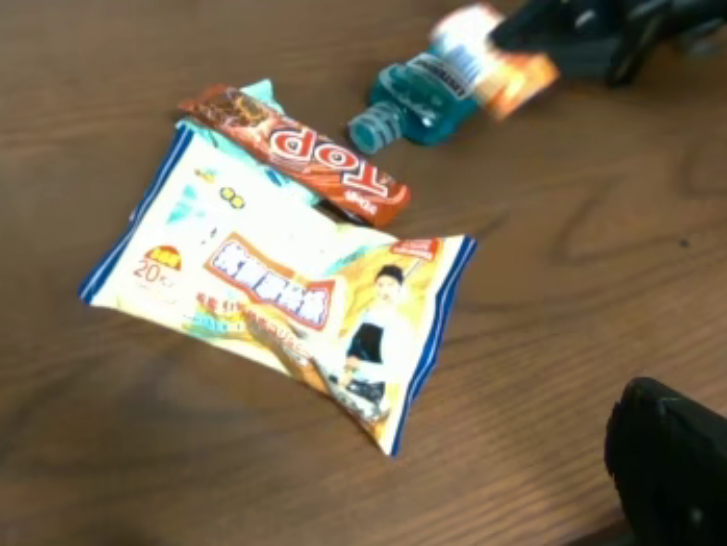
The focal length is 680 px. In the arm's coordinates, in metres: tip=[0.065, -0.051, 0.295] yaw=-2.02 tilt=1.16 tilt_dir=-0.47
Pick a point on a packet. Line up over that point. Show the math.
Packet: at (519, 78)
Where the gripper would land: below the picture
Gap right in the picture ≈ 0.165 m
Gap up in the picture ≈ 0.298 m
Picture right, in the arm's axes = (cos(yaw), sin(yaw)) = (cos(-2.02), sin(-2.02)) = (-0.434, -0.901)
Picture up, in the arm's axes = (-sin(yaw), cos(yaw)) = (0.901, -0.434)
Move = gap right * picture right + gap up * picture up = 0.165 * (-0.434, -0.901) + 0.298 * (0.901, -0.434) = (0.197, -0.278) m
Target = tip + move = (0.065, -0.051) + (0.197, -0.278) = (0.262, -0.329) m
Distance to move = sqrt(0.197^2 + (-0.278)^2) = 0.341 m
Lined up before moving (within 0.02 m)? 0.341 >= 0.02, so no
